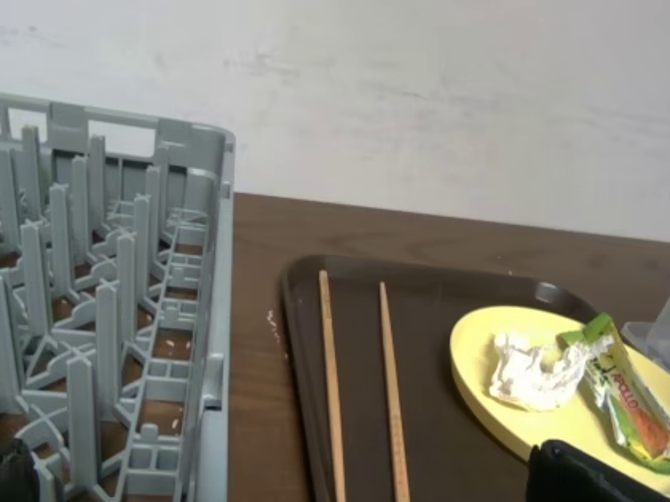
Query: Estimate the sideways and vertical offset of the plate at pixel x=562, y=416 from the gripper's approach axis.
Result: right: 8 inches, down: 7 inches
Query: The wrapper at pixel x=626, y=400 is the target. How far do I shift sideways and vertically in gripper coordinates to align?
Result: right: 10 inches, down: 6 inches
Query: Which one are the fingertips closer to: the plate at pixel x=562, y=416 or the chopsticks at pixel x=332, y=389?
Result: the chopsticks
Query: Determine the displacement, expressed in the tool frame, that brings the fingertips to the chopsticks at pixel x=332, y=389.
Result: right: 1 inch, down: 6 inches, forward: 8 inches
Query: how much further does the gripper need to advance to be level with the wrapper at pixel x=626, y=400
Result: ~9 inches
